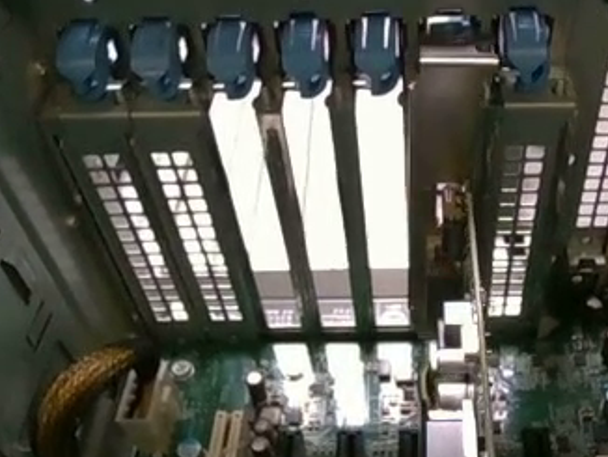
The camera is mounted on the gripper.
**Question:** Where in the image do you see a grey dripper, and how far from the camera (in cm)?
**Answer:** I don't see any grey dripper in this image.

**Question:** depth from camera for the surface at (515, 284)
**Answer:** about 25.0 centimeters

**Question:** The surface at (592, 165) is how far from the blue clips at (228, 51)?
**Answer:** about 12.2 centimeters

